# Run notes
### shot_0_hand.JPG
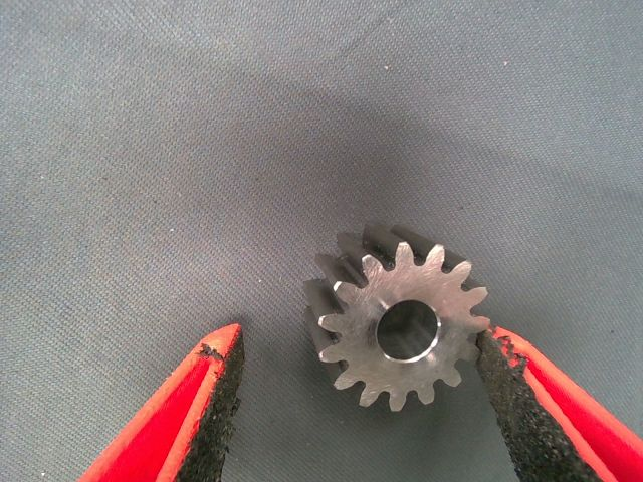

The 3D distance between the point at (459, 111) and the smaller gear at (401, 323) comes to 6.2 centimetres.
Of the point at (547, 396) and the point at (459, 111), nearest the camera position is the point at (547, 396).
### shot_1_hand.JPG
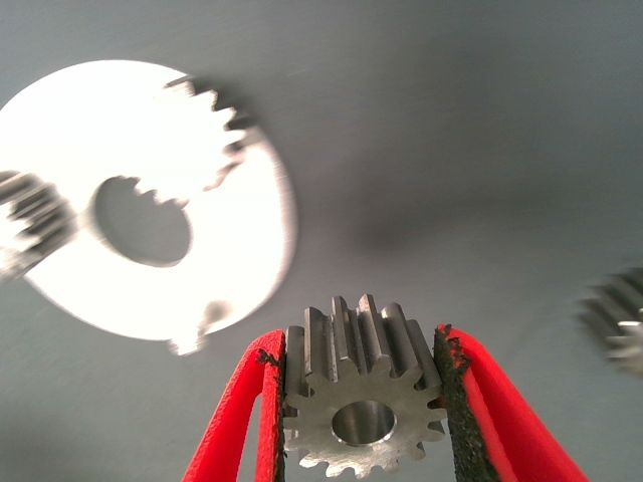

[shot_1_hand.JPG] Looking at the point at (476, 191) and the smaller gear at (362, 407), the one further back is the point at (476, 191).
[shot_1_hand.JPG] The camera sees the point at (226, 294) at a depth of 18.8 centimetres.
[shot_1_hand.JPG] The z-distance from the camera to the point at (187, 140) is 12.7 centimetres.
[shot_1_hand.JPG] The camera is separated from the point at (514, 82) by 14.7 centimetres.
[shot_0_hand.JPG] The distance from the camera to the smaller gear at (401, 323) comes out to 9.3 centimetres.
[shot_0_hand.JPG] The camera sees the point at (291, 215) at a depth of 10.5 centimetres.
